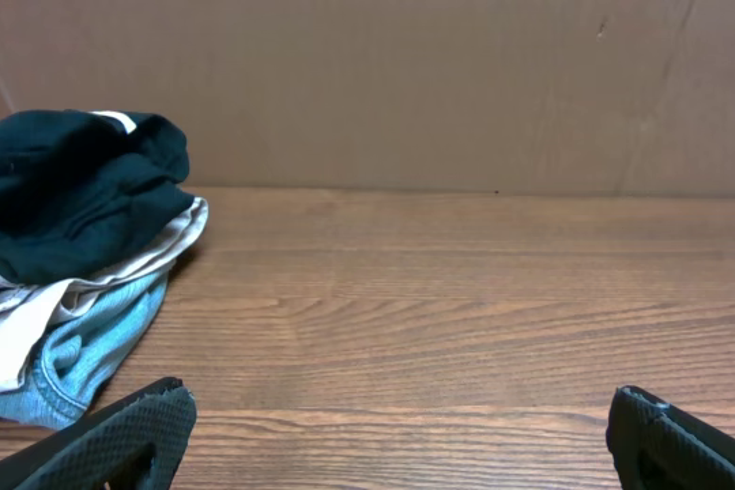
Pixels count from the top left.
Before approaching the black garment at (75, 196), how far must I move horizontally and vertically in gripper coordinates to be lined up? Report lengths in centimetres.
left: 23.1 centimetres and down: 3.3 centimetres

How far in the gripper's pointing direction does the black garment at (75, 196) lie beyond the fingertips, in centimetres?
22.3 centimetres

